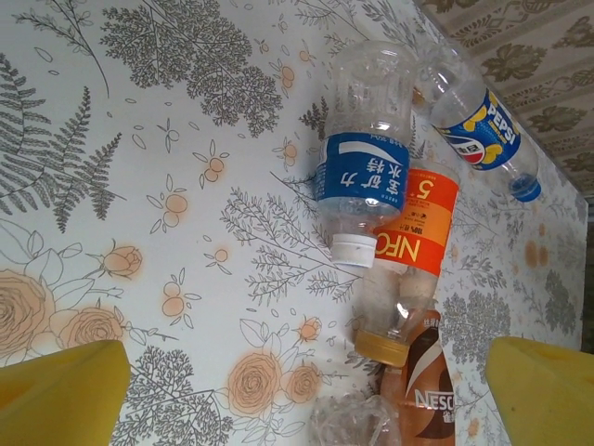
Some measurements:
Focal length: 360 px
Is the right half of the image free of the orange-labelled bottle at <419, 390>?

no

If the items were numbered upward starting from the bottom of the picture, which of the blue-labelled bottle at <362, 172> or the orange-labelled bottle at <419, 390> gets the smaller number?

the orange-labelled bottle

